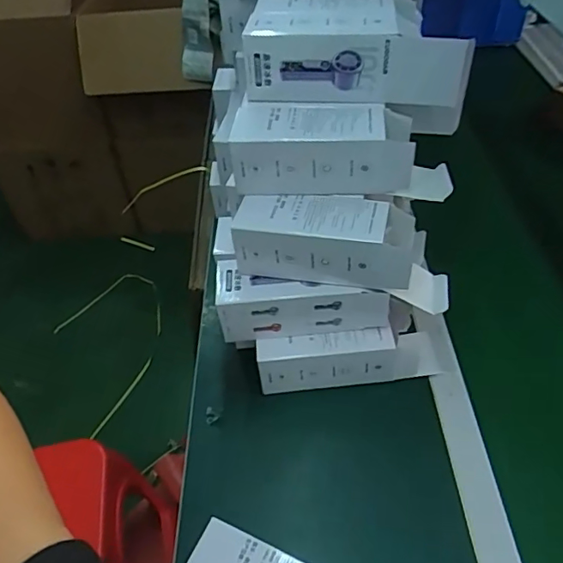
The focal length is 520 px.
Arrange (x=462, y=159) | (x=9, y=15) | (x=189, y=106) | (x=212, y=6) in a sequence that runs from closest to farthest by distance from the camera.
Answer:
(x=462, y=159)
(x=212, y=6)
(x=9, y=15)
(x=189, y=106)

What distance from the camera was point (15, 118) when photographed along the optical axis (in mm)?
1679

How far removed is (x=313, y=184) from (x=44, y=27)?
1302mm

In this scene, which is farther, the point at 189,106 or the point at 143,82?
the point at 189,106

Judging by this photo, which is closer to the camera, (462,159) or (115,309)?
(462,159)

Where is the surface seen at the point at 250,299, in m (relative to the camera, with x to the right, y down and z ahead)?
(-0.035, 0.020, 0.589)

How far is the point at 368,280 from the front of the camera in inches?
22.06

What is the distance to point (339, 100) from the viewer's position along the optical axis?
57.9cm

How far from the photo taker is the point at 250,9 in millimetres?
650

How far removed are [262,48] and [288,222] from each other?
184mm

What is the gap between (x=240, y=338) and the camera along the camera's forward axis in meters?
0.619

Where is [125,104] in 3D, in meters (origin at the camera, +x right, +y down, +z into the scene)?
(-0.549, -0.624, 1.847)

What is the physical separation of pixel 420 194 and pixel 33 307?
184.5 centimetres

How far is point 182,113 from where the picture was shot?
1.792 metres

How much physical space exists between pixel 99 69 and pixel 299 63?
116.5 cm

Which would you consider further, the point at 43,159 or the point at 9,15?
the point at 43,159

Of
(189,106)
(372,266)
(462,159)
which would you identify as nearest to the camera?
(372,266)

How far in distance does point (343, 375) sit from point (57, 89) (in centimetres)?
139.5

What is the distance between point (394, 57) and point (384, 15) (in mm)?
51

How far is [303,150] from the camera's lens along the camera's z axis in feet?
1.782

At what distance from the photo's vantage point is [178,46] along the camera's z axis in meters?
1.449

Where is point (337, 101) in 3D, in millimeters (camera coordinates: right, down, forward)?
(62, -199, 580)

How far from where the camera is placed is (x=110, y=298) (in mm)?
1899
